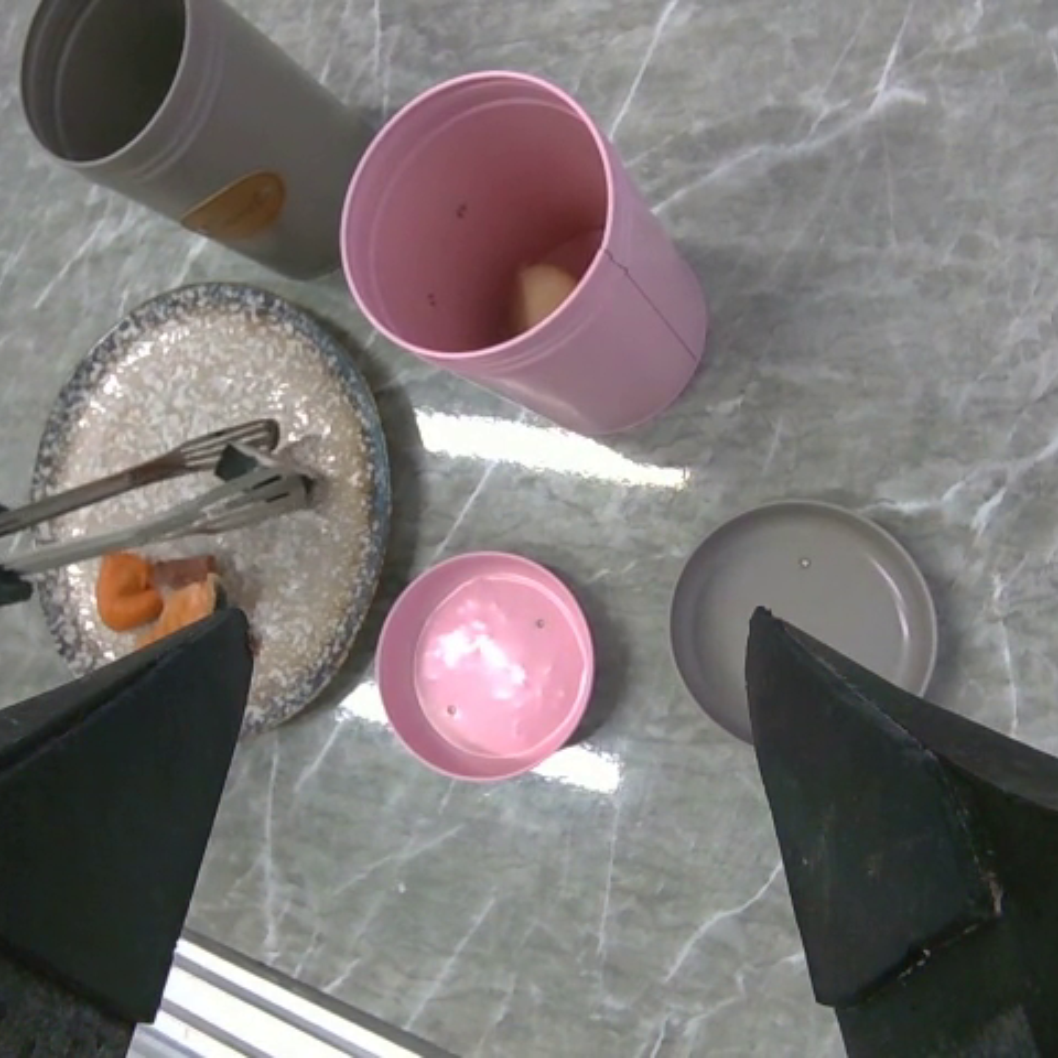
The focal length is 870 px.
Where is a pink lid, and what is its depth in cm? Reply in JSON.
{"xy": [486, 666], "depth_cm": 44.7}
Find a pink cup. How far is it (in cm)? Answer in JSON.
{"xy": [494, 177], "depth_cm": 37.0}
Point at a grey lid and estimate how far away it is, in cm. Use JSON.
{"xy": [807, 560], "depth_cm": 39.4}
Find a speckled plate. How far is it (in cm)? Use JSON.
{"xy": [206, 358], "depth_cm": 53.2}
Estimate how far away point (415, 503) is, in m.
0.48
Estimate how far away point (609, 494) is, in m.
0.44
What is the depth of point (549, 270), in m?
0.41
